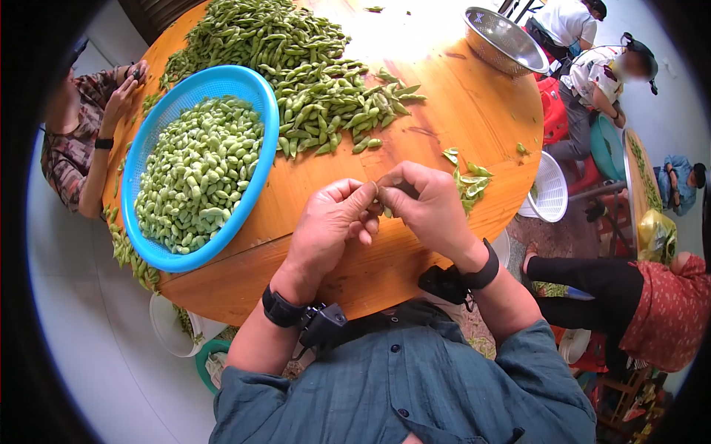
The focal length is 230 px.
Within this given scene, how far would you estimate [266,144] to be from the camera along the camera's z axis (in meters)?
0.21

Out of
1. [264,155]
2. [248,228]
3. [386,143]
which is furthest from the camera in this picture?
[386,143]

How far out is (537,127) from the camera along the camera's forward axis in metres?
0.37

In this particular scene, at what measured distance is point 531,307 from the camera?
0.789ft

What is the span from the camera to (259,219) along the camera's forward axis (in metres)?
0.29

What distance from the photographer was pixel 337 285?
11.45 inches

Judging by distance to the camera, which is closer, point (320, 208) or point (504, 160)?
point (320, 208)

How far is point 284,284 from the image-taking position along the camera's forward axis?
218 millimetres

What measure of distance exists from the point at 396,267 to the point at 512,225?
1151mm

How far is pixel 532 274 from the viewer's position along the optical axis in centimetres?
105.0

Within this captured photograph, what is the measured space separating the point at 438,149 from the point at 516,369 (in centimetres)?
32.2

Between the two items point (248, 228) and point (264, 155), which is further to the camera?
point (248, 228)

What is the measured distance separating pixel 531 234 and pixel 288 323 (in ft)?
4.80

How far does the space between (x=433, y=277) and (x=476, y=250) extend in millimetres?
64

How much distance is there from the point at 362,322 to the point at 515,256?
3.837 feet

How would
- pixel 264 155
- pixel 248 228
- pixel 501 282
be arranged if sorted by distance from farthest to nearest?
1. pixel 248 228
2. pixel 501 282
3. pixel 264 155

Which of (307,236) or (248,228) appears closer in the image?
(307,236)

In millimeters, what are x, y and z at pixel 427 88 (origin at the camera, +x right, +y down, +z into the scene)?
(96, -235, 344)

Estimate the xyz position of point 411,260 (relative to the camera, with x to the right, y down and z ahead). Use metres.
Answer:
(0.054, 0.054, 0.312)

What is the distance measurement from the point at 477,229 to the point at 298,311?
0.892ft

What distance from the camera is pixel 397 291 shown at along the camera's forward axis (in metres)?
0.30

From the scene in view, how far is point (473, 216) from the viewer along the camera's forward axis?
322mm

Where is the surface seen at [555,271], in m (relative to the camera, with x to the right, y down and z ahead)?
(1.023, 0.280, 0.948)
